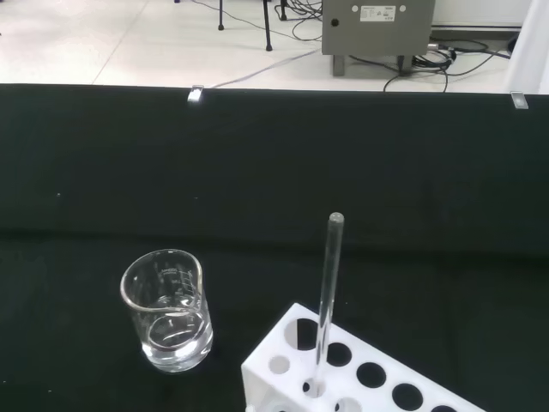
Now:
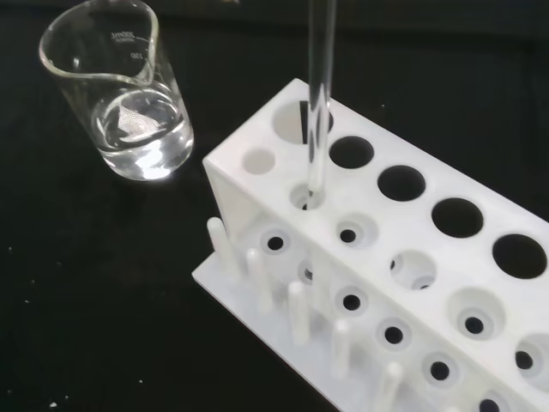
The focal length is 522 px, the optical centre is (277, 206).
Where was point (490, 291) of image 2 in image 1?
out of view
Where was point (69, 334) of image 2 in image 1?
out of view
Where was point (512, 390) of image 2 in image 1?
out of view
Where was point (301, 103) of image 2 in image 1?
[298, 320]
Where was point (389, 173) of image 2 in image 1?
[362, 367]
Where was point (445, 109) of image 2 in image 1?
[389, 304]
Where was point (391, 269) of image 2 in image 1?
out of view
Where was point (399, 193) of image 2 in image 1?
[370, 381]
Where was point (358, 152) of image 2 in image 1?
[340, 352]
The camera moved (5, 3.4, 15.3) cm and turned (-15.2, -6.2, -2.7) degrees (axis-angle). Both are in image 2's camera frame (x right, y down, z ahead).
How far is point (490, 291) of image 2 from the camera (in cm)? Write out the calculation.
Same point in image 1: out of view, so can't triangulate
Depth ~ 20.7 cm
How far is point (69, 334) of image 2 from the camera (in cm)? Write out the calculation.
Same point in image 1: out of view, so can't triangulate
Depth ~ 30.7 cm
